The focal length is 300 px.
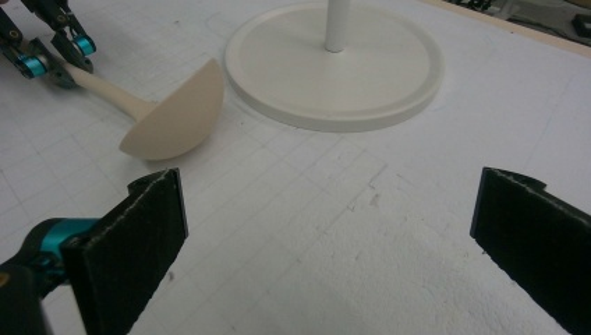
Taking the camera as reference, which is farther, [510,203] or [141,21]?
[141,21]

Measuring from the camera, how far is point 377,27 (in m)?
0.316

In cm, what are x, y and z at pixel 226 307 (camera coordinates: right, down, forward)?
(-3.5, 7.1, 15.3)

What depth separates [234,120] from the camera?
0.242m

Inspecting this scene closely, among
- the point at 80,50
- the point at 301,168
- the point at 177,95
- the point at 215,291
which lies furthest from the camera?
the point at 80,50

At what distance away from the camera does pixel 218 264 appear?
16.7 centimetres

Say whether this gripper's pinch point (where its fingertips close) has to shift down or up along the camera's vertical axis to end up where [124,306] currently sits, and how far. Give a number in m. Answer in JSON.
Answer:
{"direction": "down", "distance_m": 0.022}

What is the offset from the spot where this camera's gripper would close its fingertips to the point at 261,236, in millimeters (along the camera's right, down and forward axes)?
(-29, 34, 66)

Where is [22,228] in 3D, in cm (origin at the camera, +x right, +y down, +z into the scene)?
(-16.5, 3.7, 18.2)

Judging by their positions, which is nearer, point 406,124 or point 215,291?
point 215,291

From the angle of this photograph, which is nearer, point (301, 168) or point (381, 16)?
point (301, 168)

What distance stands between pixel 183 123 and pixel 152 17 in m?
0.245

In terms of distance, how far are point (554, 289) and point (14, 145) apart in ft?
1.035

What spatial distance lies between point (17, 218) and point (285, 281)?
17.1 centimetres

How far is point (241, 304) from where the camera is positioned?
154mm

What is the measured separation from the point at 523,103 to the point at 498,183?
0.765 ft

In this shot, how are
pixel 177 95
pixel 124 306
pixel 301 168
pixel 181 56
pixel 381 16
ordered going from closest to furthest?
pixel 124 306 < pixel 177 95 < pixel 301 168 < pixel 181 56 < pixel 381 16

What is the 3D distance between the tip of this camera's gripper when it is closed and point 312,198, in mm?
84

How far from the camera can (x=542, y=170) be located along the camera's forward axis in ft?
0.693

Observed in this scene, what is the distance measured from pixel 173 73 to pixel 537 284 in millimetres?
296

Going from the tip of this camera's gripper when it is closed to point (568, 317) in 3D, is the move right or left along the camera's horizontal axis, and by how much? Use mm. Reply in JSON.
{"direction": "right", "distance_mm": 50}

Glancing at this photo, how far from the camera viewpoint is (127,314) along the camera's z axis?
2.46 inches

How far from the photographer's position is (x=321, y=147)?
224 millimetres

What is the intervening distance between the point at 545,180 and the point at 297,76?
0.652 ft

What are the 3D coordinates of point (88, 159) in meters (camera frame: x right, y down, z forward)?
(-0.149, -0.005, 0.216)

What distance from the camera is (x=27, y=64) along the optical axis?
0.775 feet

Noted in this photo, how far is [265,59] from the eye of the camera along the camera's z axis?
27.7 centimetres
